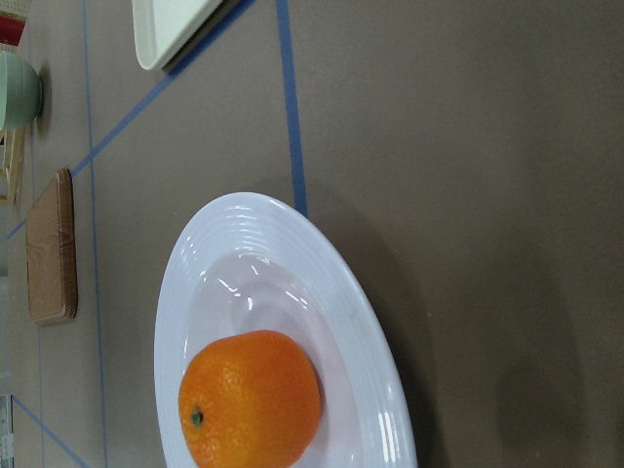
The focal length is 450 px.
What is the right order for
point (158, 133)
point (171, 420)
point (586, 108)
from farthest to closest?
point (158, 133) → point (171, 420) → point (586, 108)

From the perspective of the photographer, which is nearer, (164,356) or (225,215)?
(225,215)

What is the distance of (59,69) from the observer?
69.1 cm

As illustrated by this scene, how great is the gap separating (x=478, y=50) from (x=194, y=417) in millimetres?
194

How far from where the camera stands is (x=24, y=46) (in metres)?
0.935

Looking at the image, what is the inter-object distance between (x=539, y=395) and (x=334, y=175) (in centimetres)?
13.0

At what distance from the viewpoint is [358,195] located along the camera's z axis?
214 millimetres

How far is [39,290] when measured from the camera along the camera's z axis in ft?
2.479

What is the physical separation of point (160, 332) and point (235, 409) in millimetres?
136

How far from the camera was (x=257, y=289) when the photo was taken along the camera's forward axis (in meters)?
0.257

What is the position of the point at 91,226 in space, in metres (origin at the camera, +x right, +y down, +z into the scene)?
(-0.282, -0.007, 0.572)

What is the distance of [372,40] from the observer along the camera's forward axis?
206mm

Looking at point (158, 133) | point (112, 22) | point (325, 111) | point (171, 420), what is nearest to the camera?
point (325, 111)

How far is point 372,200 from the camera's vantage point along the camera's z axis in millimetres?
207

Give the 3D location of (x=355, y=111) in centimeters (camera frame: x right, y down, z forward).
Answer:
(2.0, -5.8, 21.5)

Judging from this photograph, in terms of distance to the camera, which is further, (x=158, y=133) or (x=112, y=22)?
(x=112, y=22)

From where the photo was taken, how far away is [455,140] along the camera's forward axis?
0.174 meters

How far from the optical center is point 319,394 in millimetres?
222

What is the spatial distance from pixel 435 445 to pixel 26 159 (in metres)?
1.019

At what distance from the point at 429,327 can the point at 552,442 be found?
0.187 ft

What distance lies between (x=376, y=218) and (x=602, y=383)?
105mm

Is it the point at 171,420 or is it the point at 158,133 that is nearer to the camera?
the point at 171,420

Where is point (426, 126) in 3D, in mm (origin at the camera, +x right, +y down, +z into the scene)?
(46, -44, 185)
